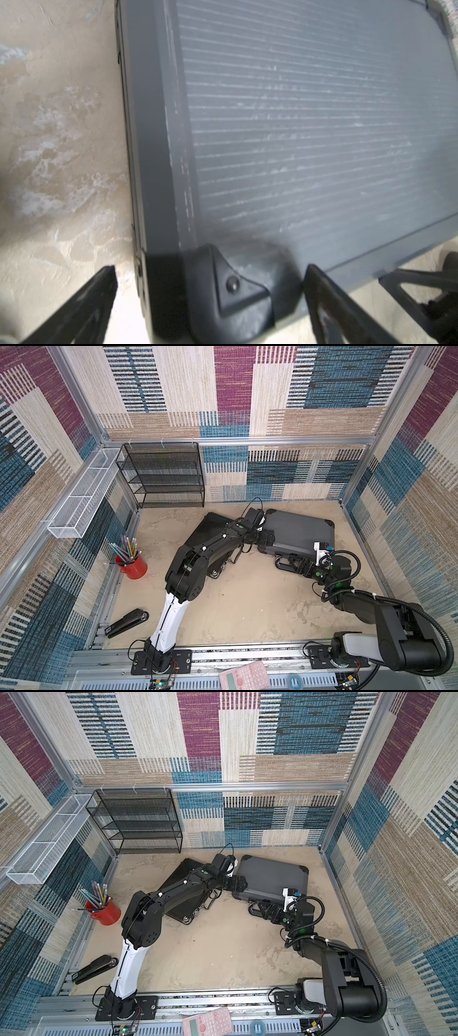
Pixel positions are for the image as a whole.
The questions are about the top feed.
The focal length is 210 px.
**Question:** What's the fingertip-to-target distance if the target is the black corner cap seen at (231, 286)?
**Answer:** The fingertips are 2.3 cm from the black corner cap seen at (231, 286).

